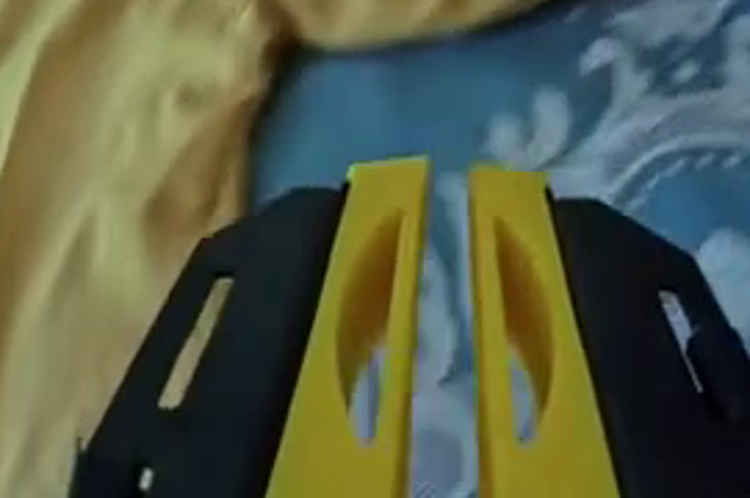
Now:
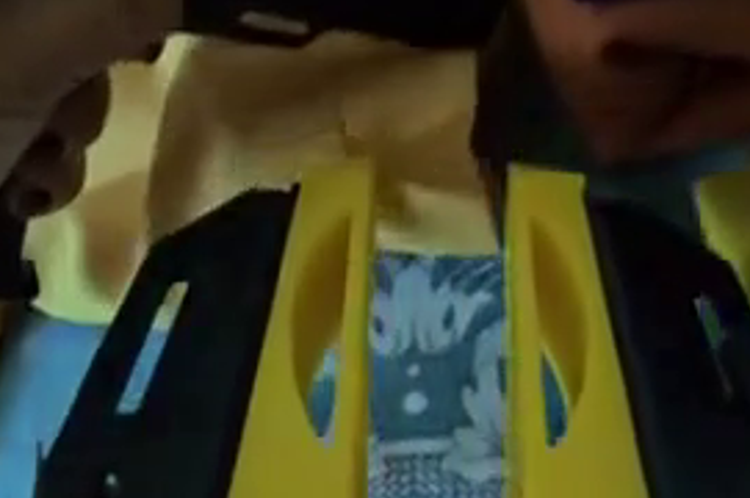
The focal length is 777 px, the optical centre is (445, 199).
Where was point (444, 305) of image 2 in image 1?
out of view
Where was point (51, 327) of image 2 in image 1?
[338, 44]
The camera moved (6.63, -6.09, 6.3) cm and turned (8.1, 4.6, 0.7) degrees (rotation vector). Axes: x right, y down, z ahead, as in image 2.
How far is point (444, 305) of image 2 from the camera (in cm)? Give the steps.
Match in image 1: out of view, so can't triangulate
Depth ≈ 20.1 cm
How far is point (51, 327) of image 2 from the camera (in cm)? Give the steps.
Match in image 1: (338, 44)
Lens distortion: too large to triangulate
Depth ≈ 24.3 cm
